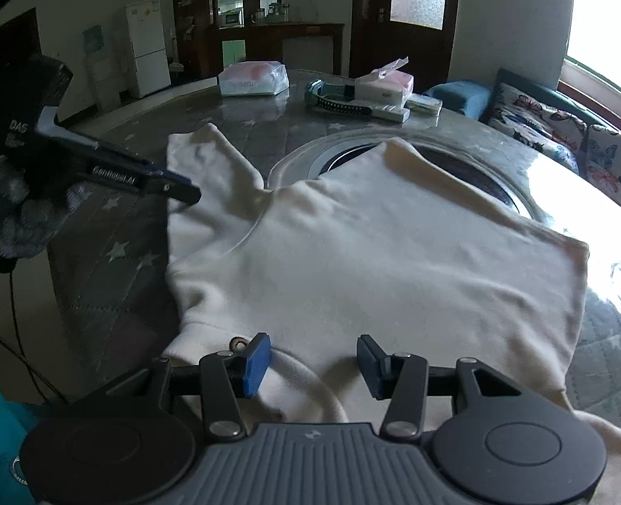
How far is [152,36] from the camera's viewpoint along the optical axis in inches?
108.92

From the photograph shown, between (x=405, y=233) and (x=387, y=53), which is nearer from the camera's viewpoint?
(x=405, y=233)

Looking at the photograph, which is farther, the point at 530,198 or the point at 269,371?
the point at 530,198

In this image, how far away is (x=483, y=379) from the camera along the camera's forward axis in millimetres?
71

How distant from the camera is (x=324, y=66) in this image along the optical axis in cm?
232.1

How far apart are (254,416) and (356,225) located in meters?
0.170

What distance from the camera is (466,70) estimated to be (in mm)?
1573

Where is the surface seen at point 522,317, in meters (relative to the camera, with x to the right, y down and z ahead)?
(0.157, 0.046, 0.176)

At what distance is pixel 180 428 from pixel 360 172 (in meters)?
0.297

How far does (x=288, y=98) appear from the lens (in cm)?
51.1

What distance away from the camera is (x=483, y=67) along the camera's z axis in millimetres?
1470

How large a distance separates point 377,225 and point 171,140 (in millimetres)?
300

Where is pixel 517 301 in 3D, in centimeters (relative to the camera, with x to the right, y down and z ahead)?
(15.9, 3.6, 18.7)

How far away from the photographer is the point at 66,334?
168 mm

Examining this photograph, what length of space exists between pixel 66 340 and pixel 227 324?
0.140 meters

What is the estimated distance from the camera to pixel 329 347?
167 mm

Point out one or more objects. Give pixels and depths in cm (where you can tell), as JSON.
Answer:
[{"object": "cream sweater", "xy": [374, 255], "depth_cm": 22.3}, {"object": "metal eyelet", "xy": [236, 345]}, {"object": "wipes pack", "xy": [255, 79], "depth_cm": 50.5}, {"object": "tissue box", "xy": [383, 87], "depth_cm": 44.2}]

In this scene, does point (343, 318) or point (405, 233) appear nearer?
point (343, 318)
